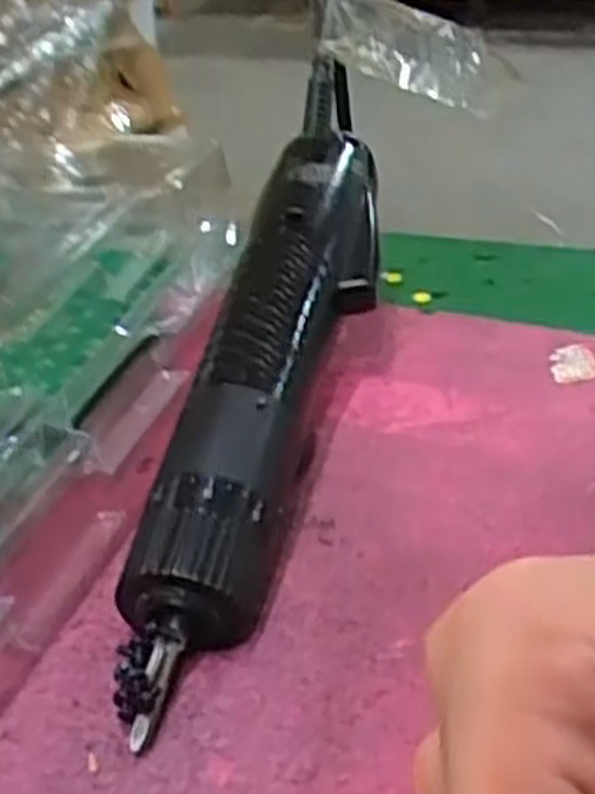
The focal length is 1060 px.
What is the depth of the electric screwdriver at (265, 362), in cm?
32.3
